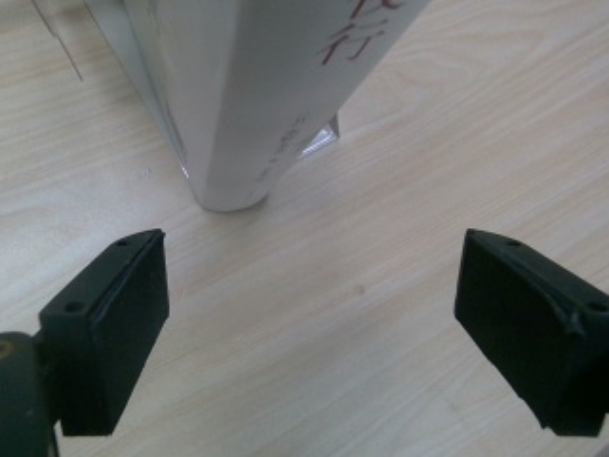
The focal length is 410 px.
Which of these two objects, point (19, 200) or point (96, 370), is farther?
point (19, 200)

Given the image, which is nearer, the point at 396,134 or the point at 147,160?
the point at 147,160

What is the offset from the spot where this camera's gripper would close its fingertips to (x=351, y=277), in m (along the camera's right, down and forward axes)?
(0.024, 0.019, 0.111)

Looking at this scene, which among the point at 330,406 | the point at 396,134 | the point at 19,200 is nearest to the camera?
the point at 19,200

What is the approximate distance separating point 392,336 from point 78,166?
0.18 meters

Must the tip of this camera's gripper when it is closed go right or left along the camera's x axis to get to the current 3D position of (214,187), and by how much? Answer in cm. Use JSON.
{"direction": "left", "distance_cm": 3.9}

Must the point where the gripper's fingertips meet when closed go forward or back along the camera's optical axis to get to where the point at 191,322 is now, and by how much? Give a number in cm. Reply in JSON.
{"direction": "forward", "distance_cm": 8.3}

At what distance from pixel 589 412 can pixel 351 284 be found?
15.4 centimetres

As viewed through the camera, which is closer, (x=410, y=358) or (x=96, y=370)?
(x=96, y=370)

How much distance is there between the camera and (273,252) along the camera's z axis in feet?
0.70

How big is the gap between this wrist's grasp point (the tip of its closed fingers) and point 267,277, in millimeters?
101

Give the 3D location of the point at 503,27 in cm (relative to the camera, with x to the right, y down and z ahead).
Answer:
(13.2, -13.4, 28.6)

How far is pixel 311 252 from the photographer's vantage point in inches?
8.69

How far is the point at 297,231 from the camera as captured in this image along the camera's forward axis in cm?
22.0

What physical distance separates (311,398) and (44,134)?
7.30 inches

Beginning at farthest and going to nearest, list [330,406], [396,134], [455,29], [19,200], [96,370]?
[455,29] > [396,134] > [330,406] > [19,200] > [96,370]

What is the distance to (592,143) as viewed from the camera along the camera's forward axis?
293 mm

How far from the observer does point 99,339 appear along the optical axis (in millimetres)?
65

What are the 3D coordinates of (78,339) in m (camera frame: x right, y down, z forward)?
(-0.036, 0.018, 0.063)

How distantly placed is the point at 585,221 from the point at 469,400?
14.2 cm

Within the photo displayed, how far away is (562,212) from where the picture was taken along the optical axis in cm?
27.5

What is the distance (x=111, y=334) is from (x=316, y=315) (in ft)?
0.51

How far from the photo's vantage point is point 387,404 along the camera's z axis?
8.66 inches

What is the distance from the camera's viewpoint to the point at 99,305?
6.7 cm

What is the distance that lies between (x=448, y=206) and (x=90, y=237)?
197 mm

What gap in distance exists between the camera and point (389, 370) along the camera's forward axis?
0.732ft

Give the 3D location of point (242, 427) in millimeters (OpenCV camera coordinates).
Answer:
(-30, 96, 197)
